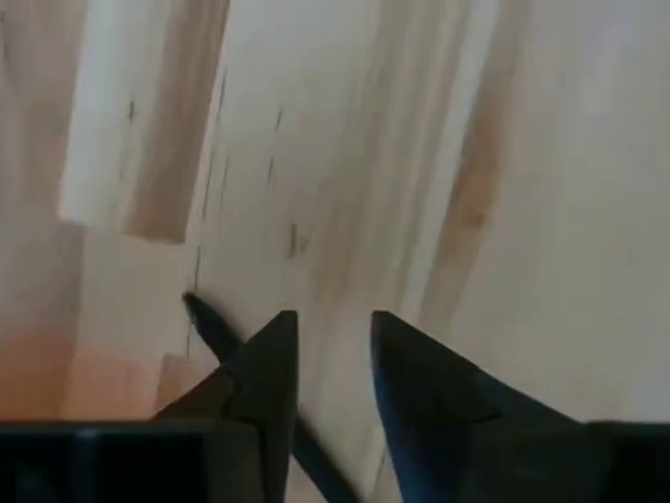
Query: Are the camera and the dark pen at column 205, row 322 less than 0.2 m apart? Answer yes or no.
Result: Yes.
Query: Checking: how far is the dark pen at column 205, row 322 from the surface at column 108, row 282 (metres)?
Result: About 0.039 m.
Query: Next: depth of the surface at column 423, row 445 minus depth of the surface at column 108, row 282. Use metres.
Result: About -0.086 m.
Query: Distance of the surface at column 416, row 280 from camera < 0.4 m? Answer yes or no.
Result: Yes.
